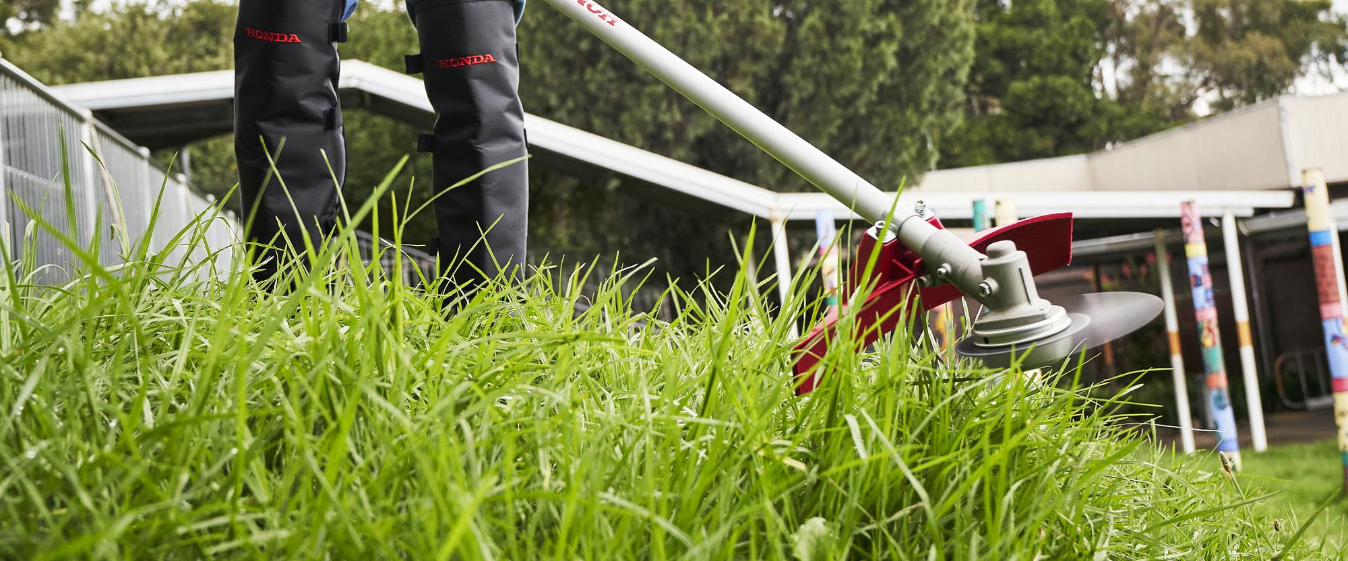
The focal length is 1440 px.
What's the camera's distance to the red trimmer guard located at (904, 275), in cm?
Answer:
Roughly 172.5 cm.
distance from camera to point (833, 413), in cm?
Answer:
About 158.7 cm.
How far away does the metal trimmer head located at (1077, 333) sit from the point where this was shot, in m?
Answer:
Roughly 1.654 m from the viewpoint.
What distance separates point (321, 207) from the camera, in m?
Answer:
It's 1.824 m away.
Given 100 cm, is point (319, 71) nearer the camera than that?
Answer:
No.
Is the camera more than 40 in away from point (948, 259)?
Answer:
Yes.
